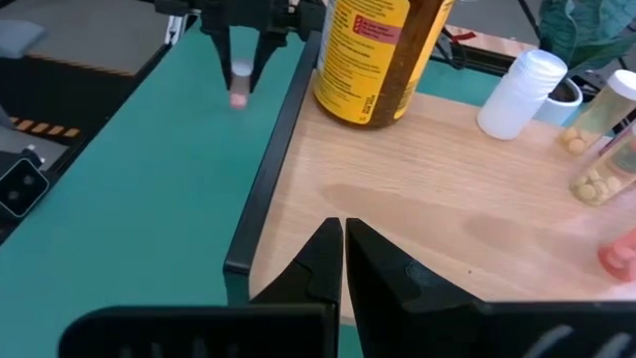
camera range to the spot at <468, 100>: 53.4 cm
estimated depth of the spot at <268, 164>: 16.7 cm
distance between the spot at <327, 346> and the spot at <136, 137>: 41.9 cm
the spot at <188, 66> or the spot at <392, 100> farther away: the spot at <188, 66>
straight-line distance the spot at <268, 164> to the spot at <392, 100>: 10.0 cm
